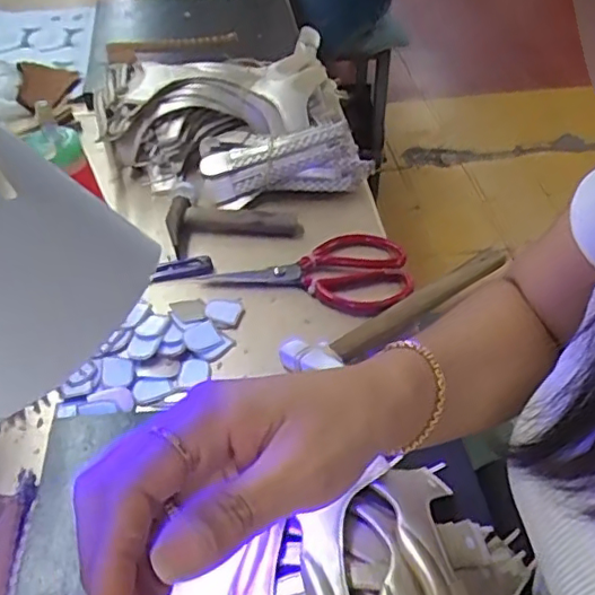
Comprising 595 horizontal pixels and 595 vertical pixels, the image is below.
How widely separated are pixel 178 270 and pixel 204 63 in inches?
10.80

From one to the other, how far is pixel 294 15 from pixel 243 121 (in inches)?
21.54

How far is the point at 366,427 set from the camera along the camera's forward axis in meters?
0.244

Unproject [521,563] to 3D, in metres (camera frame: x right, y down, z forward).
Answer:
(0.141, 0.167, 0.409)

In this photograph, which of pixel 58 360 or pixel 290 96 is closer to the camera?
pixel 58 360

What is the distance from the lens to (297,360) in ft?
1.727

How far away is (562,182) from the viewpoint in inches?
74.29

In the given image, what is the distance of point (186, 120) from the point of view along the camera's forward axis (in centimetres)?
72.8

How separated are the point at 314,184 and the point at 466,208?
4.023 ft

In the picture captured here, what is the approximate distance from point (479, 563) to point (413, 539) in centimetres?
5.1

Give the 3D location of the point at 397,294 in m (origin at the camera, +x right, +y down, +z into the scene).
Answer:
(0.093, -0.003, 0.597)

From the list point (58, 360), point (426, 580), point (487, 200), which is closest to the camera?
point (58, 360)

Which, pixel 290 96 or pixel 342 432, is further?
pixel 290 96

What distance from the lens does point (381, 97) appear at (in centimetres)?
161.9

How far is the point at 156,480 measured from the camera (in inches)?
8.26

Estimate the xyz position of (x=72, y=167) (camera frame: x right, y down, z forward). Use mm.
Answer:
(-196, -113, 562)

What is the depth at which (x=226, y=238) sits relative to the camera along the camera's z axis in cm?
65.0

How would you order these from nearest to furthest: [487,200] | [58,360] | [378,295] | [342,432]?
1. [58,360]
2. [342,432]
3. [378,295]
4. [487,200]

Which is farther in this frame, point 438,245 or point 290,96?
point 438,245

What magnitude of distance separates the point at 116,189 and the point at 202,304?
242 mm

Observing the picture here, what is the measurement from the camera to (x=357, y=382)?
10.37 inches

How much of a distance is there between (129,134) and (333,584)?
21.09 inches

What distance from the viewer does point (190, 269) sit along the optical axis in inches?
24.51
